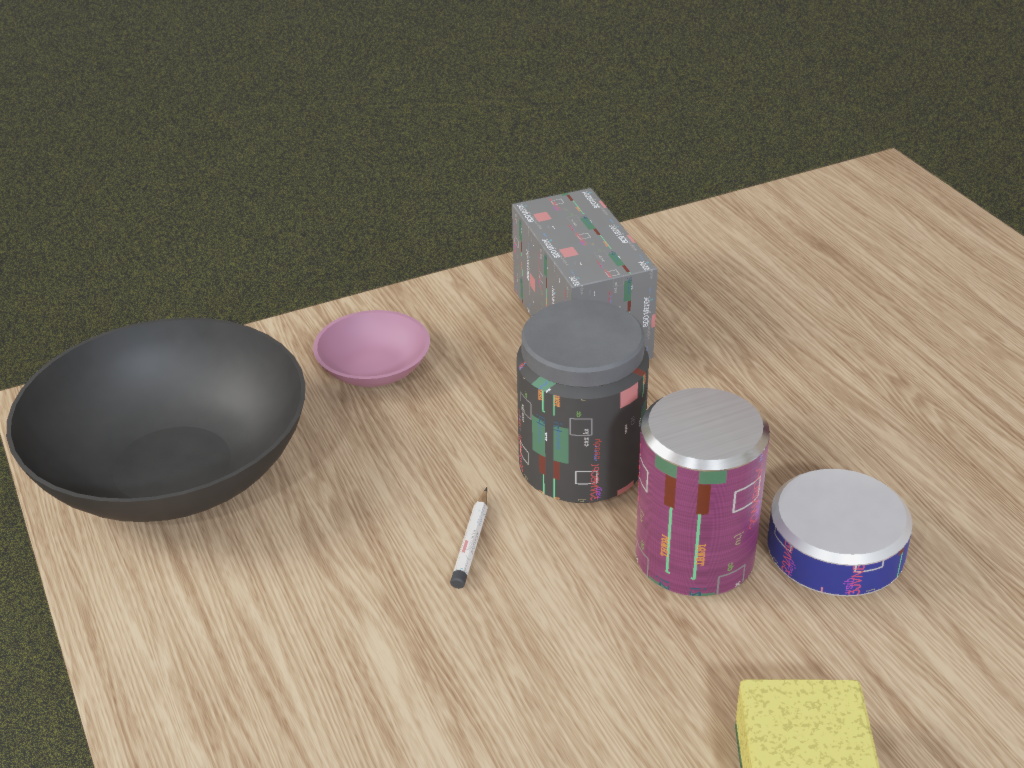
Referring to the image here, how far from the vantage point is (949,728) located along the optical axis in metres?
0.763

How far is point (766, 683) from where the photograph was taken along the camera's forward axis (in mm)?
742

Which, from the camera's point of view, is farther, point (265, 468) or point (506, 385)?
point (506, 385)

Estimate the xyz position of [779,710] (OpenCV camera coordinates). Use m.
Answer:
(0.140, 0.171, 0.727)

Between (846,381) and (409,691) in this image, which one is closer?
(409,691)

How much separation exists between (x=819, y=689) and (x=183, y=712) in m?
0.352

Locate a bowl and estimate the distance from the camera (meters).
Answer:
(371, 347), 1.048 meters

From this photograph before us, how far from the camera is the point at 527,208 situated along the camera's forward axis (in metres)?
1.056

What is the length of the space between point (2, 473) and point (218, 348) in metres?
1.132

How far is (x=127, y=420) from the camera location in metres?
0.977

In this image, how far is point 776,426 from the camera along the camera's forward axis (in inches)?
38.23

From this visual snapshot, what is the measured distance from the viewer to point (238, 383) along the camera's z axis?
38.80 inches

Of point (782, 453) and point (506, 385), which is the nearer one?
point (782, 453)

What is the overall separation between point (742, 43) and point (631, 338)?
7.777ft

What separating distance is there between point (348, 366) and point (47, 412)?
8.47 inches

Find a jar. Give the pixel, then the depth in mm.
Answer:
(581,400), 853 mm

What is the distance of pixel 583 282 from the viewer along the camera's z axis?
975mm

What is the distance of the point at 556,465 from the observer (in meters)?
0.890

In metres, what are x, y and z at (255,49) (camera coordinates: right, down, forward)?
(-0.574, -0.749, 3.110)
